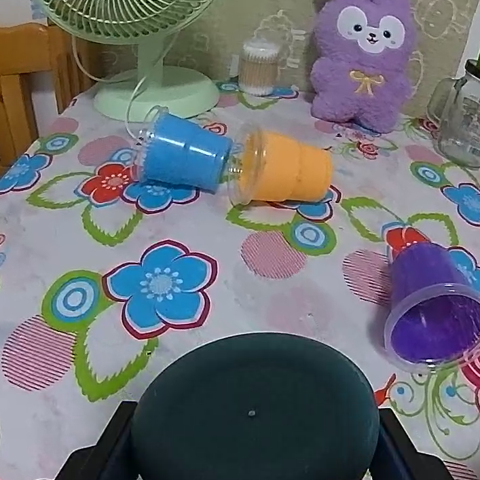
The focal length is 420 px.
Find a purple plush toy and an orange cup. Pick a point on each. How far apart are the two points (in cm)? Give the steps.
Purple plush toy: pixel (364, 28), depth ≈ 44.1 cm
Orange cup: pixel (281, 170), depth ≈ 34.2 cm
Offset in the image plane ≈ 26.7 cm
Depth offset = 44.1 - 34.2 = 9.9 cm
Distance = sqrt(offset in the image plane^2 + depth offset^2) = sqrt(26.7^2 + 9.9^2) = 28.5 cm
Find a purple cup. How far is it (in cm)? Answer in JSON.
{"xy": [439, 320], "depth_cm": 30.4}
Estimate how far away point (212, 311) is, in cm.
30.1
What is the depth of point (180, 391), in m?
0.107
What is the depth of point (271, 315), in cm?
30.4
